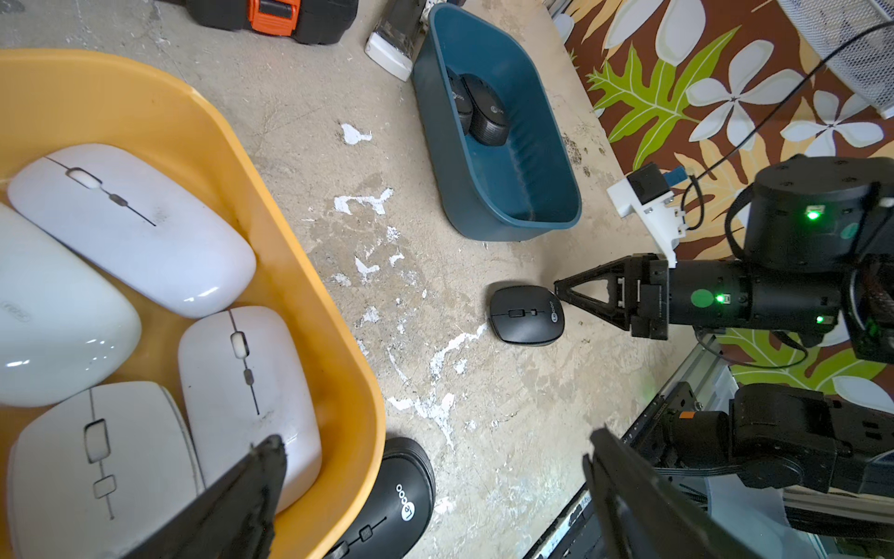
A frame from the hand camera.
Q1. Would moving the gripper left take it away from the yellow bin at pixel (72, 96)? Return a boolean.
A1. false

Q2. From the yellow bin at pixel (72, 96), which vertical direction in the image leads to the white mice at pixel (88, 193)? Say up or down.
A2. down

Q3. What 3D move in camera directions (left/right, up/down, forward/back) takes the black mice at pixel (526, 307) to the position of the white mice at pixel (88, 193)? Answer in cm. No need to be exact.
A3. left: 26 centimetres / up: 7 centimetres / back: 15 centimetres

Q4. The yellow bin at pixel (72, 96) is where the blue bin at pixel (510, 194) has to end up. Which way does it move, left or right?
A4. left

Q5. Does the gripper undershoot the yellow bin at pixel (72, 96) with its fingertips when it advances 20 centimetres in its pointing direction? Return a boolean.
A5. false

Q6. Is the white mice at pixel (88, 193) supposed to come closer to the camera or go farther from the camera to get to the blue bin at pixel (510, 194)?
A6. farther

Q7. Relative to where the black mice at pixel (526, 307) is in the frame, is the blue bin at pixel (510, 194) up or down?
A7. up

